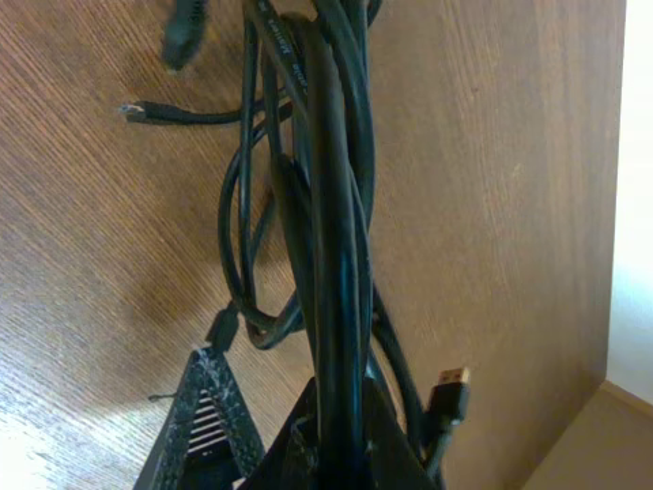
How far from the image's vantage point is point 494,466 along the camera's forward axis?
2.279ft

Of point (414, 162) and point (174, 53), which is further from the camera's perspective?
point (414, 162)

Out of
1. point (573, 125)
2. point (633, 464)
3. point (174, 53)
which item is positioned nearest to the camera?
point (174, 53)

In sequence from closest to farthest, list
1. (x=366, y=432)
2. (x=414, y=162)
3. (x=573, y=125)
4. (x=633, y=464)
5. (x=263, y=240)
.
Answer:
(x=366, y=432) → (x=263, y=240) → (x=414, y=162) → (x=573, y=125) → (x=633, y=464)

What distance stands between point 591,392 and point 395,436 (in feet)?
3.318

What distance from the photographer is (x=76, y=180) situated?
215 millimetres

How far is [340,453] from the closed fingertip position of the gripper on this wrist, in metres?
0.030

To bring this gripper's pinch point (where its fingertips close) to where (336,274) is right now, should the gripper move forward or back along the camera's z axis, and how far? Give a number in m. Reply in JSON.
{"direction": "back", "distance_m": 0.020}

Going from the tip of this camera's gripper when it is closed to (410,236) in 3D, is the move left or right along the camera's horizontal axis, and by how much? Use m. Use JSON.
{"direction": "right", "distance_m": 0.066}

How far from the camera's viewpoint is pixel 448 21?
1.005ft

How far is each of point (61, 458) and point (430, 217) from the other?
0.304 meters

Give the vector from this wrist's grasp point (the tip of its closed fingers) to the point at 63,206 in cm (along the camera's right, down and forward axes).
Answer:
(-12.9, -5.2, 12.1)

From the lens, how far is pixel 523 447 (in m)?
0.750

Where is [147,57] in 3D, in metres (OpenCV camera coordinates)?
(-0.084, -0.088, 0.213)

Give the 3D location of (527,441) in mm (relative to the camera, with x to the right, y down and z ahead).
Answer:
(351, 344, 747)

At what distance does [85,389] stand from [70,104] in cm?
15.6

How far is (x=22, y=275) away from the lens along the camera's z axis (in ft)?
0.711

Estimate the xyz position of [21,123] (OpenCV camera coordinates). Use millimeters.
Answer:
(-130, -52, 195)

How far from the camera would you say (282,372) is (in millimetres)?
340

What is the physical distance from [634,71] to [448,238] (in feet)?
0.986

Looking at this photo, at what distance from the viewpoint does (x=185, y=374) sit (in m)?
0.215

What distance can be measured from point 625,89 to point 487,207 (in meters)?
0.246

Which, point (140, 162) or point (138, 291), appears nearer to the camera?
point (140, 162)

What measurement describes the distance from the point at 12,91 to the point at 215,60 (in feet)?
0.293

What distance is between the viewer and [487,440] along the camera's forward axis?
0.637m

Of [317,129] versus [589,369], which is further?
[589,369]

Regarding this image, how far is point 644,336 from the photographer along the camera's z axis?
28.88 inches
